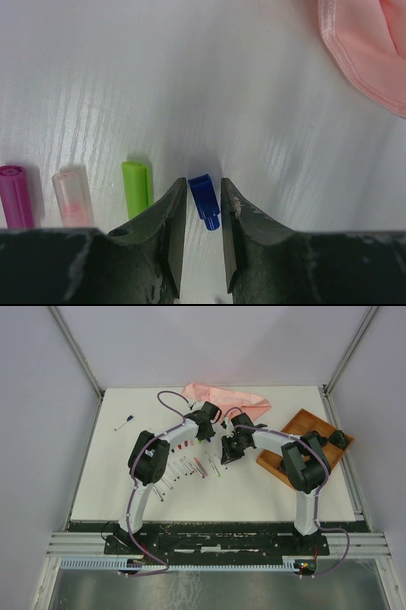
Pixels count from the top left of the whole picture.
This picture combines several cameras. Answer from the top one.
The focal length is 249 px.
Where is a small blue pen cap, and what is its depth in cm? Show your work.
Location: (204, 196)
Endpoints: (198, 176), (215, 229)
Size in the image = √((215 − 198)² + (229 − 176)²) = 56 px
Real size ≈ 3.6 cm
Distance from the camera = focal length × real size / size in the image = 249 × 3.6 / 56 = 16.0 cm
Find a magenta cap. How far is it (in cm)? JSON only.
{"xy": [15, 196], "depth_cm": 12.5}
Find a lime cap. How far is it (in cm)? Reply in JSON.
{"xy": [136, 188], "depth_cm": 13.7}
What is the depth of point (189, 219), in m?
0.157
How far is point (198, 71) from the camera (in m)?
0.134
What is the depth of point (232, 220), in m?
0.087
